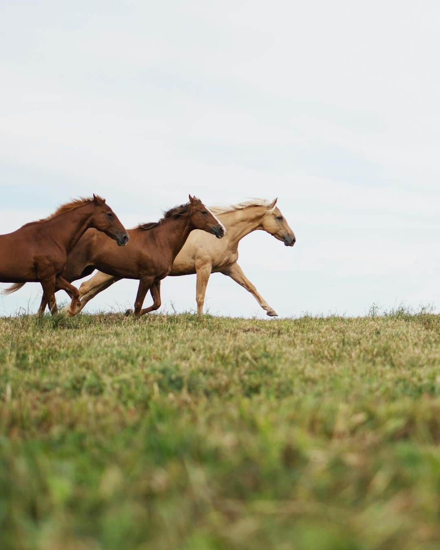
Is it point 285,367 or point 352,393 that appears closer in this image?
point 352,393

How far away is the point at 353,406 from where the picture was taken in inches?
142

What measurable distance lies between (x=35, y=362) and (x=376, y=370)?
342 cm

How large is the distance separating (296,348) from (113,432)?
13.1ft

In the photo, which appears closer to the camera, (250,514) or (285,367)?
(250,514)

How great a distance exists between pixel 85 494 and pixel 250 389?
7.92ft

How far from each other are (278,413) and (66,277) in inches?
375

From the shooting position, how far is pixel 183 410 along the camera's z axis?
3.84 metres

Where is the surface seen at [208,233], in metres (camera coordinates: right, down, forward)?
(-0.27, -0.95, 14.30)

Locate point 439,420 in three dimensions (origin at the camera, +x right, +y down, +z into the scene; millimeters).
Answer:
(1220, 810, 3439)

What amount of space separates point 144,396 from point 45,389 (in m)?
1.04

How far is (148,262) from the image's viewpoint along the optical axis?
12016 millimetres

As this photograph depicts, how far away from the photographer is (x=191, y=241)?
555 inches

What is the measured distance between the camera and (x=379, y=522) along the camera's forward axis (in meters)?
2.15

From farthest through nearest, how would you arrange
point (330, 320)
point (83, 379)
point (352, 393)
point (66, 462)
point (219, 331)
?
point (330, 320) → point (219, 331) → point (83, 379) → point (352, 393) → point (66, 462)

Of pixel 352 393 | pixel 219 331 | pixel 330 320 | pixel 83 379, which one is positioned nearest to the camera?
pixel 352 393

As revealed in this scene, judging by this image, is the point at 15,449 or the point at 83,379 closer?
the point at 15,449

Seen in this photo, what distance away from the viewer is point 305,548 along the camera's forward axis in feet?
6.41

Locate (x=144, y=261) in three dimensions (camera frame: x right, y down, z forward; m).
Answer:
(-1.46, -0.26, 12.02)

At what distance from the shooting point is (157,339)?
796 cm

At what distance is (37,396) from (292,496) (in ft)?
8.82

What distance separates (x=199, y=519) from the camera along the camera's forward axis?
2.29 meters

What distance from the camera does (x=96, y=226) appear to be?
449 inches
